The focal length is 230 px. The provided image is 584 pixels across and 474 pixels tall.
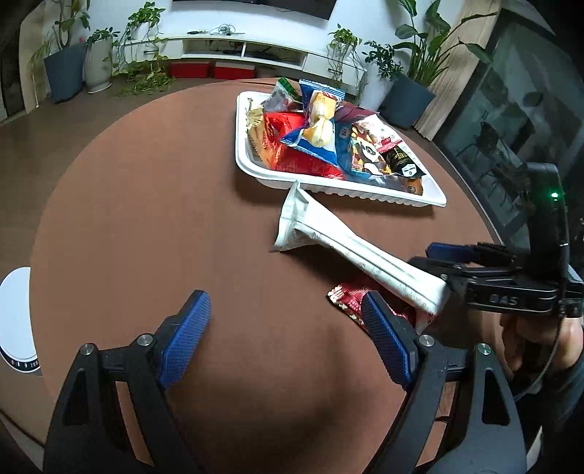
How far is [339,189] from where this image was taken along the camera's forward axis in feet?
0.706

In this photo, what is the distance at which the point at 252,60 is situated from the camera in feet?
5.321

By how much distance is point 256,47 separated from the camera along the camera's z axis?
5.403 feet

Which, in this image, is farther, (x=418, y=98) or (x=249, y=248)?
(x=418, y=98)

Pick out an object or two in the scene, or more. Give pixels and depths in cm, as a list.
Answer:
- long white packet [329,241]: 16.3 cm
- red wrapper [350,297]: 17.2 cm

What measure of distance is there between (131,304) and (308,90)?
0.901 feet

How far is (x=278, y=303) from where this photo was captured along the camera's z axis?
15.7 centimetres

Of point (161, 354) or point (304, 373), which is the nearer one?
point (161, 354)

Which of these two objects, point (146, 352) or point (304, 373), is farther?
point (304, 373)

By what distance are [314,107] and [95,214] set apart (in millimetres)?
241

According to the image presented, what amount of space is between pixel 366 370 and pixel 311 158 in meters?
0.197

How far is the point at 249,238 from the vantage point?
18.2 cm

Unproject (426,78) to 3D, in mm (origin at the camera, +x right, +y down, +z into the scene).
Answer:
(1571, -1808, 1750)

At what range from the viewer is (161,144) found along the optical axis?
0.728 ft

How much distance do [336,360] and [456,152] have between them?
3.451 metres

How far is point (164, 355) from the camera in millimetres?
67

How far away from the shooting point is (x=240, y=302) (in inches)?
5.90

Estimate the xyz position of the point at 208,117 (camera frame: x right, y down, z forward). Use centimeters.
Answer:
(-11.4, -17.0, 27.8)
